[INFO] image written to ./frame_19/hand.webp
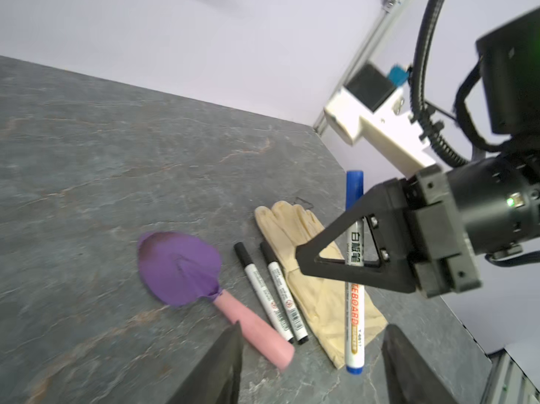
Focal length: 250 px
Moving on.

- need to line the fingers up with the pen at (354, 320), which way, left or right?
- right
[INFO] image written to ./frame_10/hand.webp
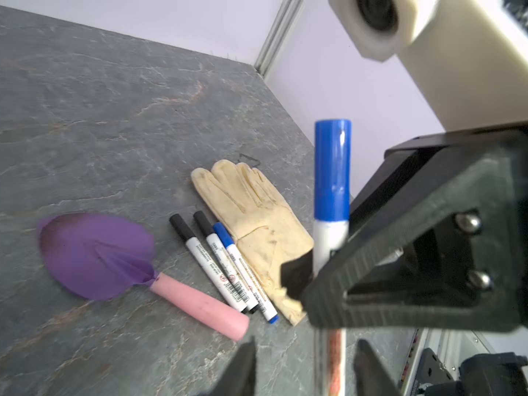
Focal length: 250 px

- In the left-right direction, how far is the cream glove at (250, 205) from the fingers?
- 68 mm left
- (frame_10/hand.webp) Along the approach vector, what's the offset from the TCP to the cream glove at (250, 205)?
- 280 mm
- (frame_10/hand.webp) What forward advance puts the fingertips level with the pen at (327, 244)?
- 19 mm
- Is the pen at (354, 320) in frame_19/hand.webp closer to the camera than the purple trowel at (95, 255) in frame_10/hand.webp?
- yes
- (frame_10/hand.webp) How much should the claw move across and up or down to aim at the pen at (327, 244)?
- 12 mm right, 36 mm up
